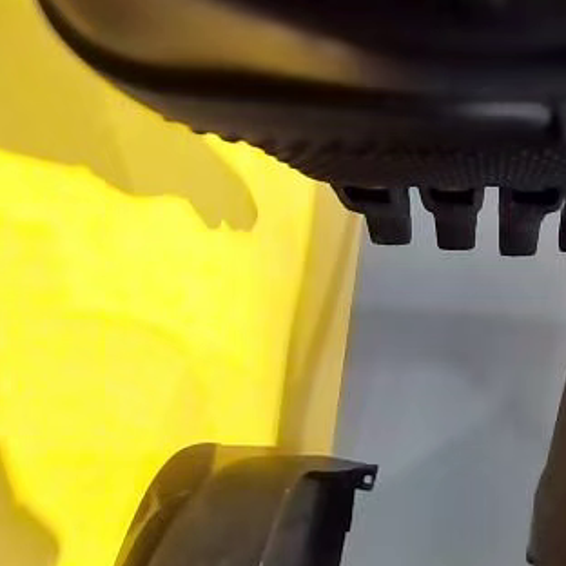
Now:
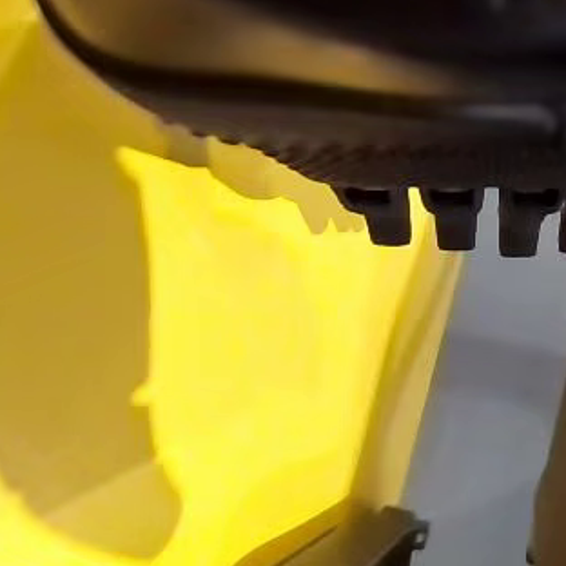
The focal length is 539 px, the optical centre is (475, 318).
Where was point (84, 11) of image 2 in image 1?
on the gripper
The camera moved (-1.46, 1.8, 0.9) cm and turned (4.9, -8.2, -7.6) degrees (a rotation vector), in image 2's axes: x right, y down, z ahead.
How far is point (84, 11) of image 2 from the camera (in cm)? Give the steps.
In image 1: it moves with the camera, so can't triangulate
Estimated depth ≈ 4.7 cm
